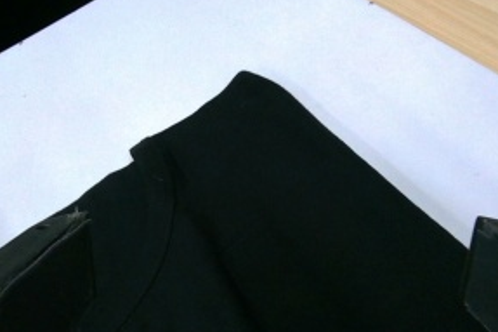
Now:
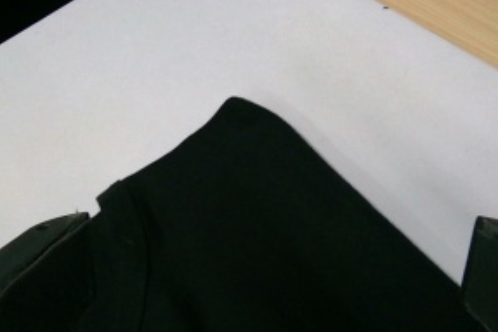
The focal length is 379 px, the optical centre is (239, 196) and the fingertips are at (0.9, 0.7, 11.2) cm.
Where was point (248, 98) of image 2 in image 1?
[256, 72]
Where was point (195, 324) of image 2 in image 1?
[213, 241]
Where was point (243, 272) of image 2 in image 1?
[253, 203]
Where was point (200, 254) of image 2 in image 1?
[217, 191]
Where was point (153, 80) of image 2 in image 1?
[174, 60]
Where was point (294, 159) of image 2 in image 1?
[293, 119]
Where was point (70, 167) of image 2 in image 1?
[105, 129]
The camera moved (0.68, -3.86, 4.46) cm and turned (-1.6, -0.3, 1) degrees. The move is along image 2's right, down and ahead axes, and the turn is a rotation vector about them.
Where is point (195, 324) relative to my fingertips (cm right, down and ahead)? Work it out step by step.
Match in image 1: (213, 241)
Lens distortion: small
With the camera's turn undone = (213, 241) rotated by (1.6, 0.3, -1) degrees = (216, 231)
Shift in y = 231 − 324 = -93 px
Pixels from centre = 231 − 196 = 35 px
Depth = (focal length × move down − pixels from centre × move ahead) / shift = (379 × (-3.86) − 35 × 4.46) / (-93) = (-1462.94 − 156.1) / (-93) = -1619.04 / (-93) = 17.4 cm
Right of the camera = (x − centre x) × depth / focal length = (195 − 239) × 17.4 / 379 = -2.0 cm
Down from the camera = (y − centre y) × depth / focal length = (324 − 196) × 17.4 / 379 = 5.9 cm
From the fingertips = (right, down, depth) − fingertips = (-2.0, 5.9, 17.4) − (0.9, 0.7, 11.2) = (-2.9, 5.2, 6.2) cm
Between the fingers? no
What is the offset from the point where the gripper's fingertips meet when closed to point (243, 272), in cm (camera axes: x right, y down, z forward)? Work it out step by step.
Match in image 1: (253, 203)
Lens distortion: small
With the camera's turn undone = (253, 203) rotated by (1.6, 0.3, -1) degrees = (255, 192)
Shift in y = 192 − 272 = -80 px
Pixels from centre = 192 − 196 = -4 px
Depth = (focal length × move down − pixels from centre × move ahead) / shift = (379 × (-3.86) − (-4) × 4.46) / (-80) = (-1462.94 − (-17.84)) / (-80) = -1445.1 / (-80) = 18.1 cm
Right of the camera = (x − centre x) × depth / focal length = (243 − 239) × 18.1 / 379 = 0.2 cm
Down from the camera = (y − centre y) × depth / focal length = (272 − 196) × 18.1 / 379 = 3.6 cm
From the fingertips = (right, down, depth) − fingertips = (0.2, 3.6, 18.1) − (0.9, 0.7, 11.2) = (-0.7, 2.9, 6.9) cm
Between the fingers? no
